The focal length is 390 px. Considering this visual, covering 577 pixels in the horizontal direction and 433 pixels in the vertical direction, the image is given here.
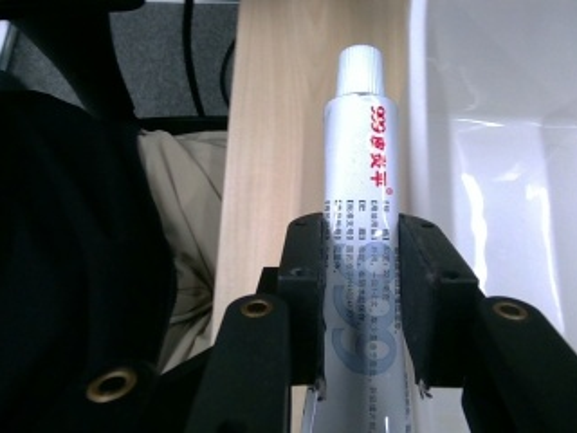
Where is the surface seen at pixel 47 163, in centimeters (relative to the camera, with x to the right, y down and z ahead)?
(-18.7, -4.2, 32.1)

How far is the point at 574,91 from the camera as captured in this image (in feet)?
0.845

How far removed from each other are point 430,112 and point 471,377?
27.0cm

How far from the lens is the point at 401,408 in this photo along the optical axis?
0.078 m

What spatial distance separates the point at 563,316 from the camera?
25.4 centimetres

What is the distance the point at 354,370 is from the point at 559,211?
0.271m

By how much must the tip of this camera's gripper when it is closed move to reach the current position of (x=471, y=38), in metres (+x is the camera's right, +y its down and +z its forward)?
(0.096, -0.117, 0.123)

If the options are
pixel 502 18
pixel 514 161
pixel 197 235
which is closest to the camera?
pixel 502 18

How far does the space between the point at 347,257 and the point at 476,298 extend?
1.17 inches

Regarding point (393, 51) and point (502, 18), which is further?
point (393, 51)

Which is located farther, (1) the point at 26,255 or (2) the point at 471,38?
(1) the point at 26,255

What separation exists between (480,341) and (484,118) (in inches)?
11.24

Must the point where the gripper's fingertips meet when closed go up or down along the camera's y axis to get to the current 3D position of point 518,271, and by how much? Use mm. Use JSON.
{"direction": "down", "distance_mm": 33}

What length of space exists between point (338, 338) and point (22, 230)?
11.46 inches

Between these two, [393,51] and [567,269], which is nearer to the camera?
[567,269]

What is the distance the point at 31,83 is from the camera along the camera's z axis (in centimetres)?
115.3

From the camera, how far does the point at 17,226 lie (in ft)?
0.962

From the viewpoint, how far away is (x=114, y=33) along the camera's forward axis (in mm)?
1167

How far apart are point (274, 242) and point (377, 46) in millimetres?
190

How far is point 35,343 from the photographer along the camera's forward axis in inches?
10.90

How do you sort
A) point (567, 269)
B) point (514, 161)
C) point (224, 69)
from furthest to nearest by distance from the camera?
point (224, 69), point (514, 161), point (567, 269)

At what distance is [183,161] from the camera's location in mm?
395

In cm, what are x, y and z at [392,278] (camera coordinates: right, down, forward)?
(2.3, 1.4, 8.4)

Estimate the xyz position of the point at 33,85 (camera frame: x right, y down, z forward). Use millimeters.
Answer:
(-709, -366, 1149)

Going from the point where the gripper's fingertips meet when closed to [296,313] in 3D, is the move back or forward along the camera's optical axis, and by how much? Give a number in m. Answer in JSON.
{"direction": "back", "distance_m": 0.041}

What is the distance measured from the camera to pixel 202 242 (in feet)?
1.287

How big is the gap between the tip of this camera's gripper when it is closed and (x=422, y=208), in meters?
0.059
